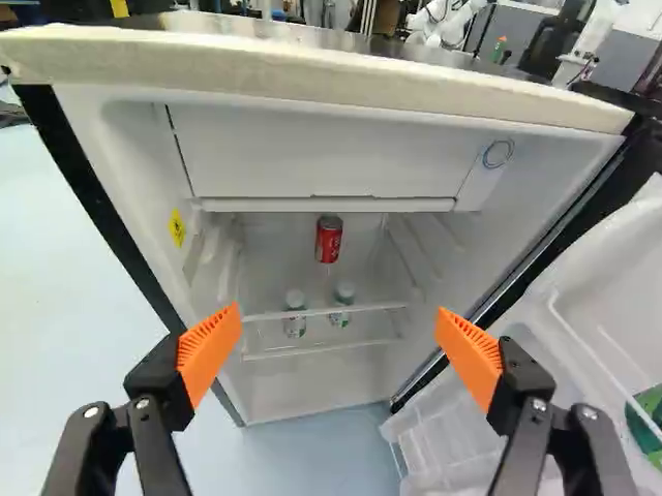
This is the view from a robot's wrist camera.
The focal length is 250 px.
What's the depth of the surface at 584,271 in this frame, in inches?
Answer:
8.3 in or so.
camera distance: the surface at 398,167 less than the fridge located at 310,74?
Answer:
no
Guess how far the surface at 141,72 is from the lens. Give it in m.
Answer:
0.131 m.
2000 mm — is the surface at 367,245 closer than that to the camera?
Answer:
yes
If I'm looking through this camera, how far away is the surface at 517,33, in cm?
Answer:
Around 230.4 cm.
